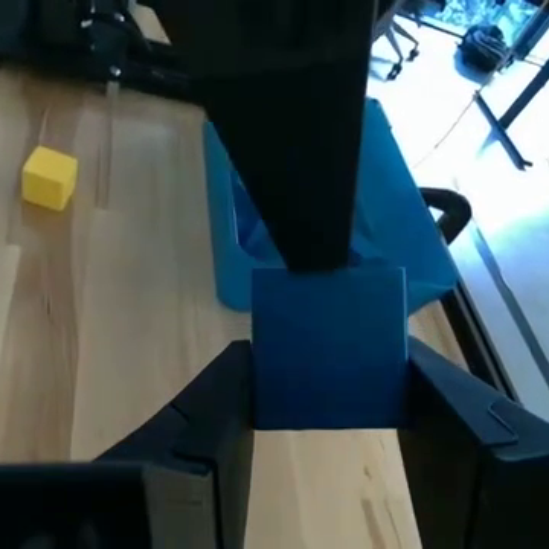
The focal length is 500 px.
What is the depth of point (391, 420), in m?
0.092
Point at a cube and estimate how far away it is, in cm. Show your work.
Position in the image: (51, 168)
Endpoints: (39, 205), (57, 152)
Size in the image = √((57 - 39)² + (205 - 152)²) = 56 px
Real size ≈ 4.1 cm
Depth = focal length · real size / size in the image = 500 · 4.1 / 56 = 36.6 cm
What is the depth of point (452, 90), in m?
3.156
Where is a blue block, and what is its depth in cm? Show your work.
Position in the image: (331, 371)
Endpoints: (328, 273), (332, 427)
Size in the image = √((332 - 328)² + (427 - 273)²) = 154 px
Real size ≈ 2.9 cm
Depth = focal length · real size / size in the image = 500 · 2.9 / 154 = 9.4 cm
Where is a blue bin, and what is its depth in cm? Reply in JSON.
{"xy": [395, 237], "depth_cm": 46.2}
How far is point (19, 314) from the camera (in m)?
0.309
